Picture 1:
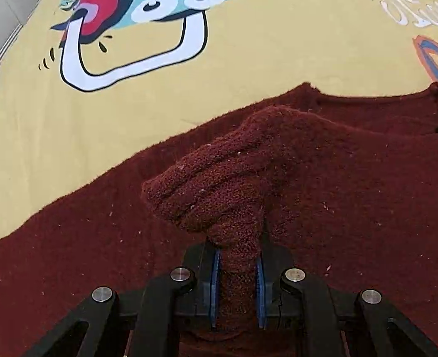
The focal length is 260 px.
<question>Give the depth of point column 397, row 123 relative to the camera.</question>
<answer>approximately 18.8 centimeters</answer>
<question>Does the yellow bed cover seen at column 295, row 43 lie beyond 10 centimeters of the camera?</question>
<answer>yes</answer>
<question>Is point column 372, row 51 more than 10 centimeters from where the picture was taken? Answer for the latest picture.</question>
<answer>yes</answer>
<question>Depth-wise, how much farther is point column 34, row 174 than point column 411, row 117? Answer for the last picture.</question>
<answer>approximately 6.9 centimeters</answer>
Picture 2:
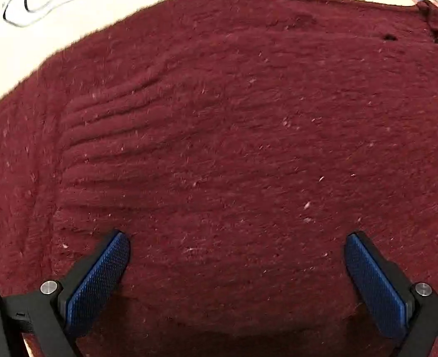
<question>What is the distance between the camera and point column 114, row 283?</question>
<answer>approximately 9.3 centimeters</answer>
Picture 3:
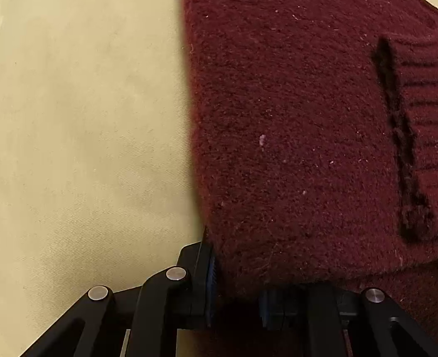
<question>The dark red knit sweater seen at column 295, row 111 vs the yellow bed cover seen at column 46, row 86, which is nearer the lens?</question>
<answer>the dark red knit sweater</answer>
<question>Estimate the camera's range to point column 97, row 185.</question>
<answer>approximately 10.7 centimeters</answer>
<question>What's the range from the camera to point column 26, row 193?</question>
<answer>approximately 10.4 centimeters</answer>
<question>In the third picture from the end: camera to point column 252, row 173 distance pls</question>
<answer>approximately 11.5 centimeters</answer>
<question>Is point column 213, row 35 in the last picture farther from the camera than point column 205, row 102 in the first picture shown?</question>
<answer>no</answer>
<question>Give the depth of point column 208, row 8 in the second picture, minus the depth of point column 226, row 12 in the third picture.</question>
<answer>2.8 centimeters</answer>
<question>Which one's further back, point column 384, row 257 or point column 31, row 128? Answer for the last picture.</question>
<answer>point column 31, row 128</answer>
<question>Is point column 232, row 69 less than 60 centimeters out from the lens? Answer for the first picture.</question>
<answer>yes</answer>
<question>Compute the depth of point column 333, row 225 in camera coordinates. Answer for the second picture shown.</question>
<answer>approximately 9.8 centimeters</answer>
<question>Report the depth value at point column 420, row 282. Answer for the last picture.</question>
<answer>approximately 9.2 centimeters</answer>
